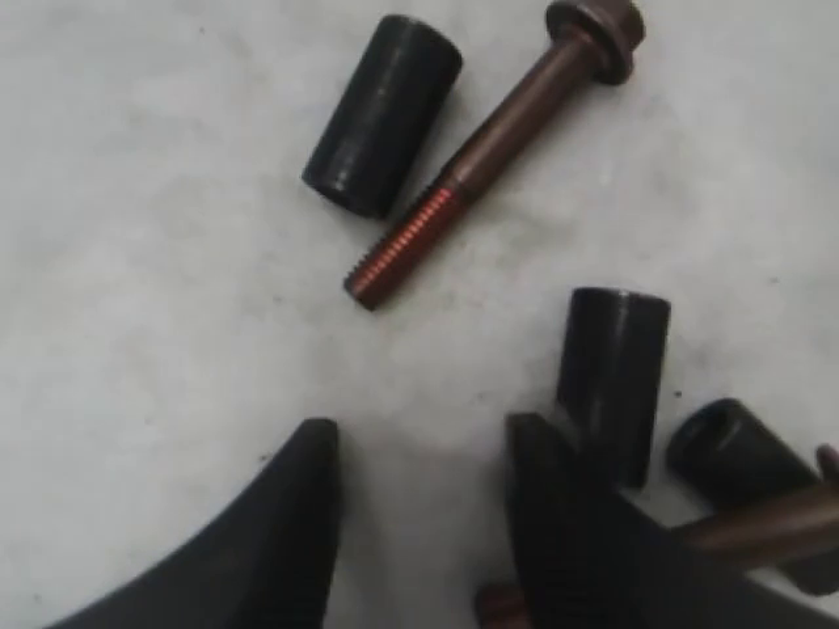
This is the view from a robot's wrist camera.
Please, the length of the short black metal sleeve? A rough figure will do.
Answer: Somewhere around 31 mm.
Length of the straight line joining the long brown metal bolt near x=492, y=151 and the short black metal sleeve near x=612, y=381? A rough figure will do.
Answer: Looks like 48 mm.
